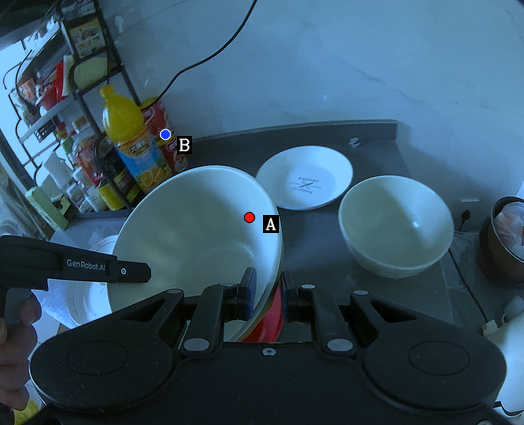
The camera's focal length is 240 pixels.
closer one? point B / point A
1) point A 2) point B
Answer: 1) point A
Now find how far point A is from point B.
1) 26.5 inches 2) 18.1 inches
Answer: 2) 18.1 inches
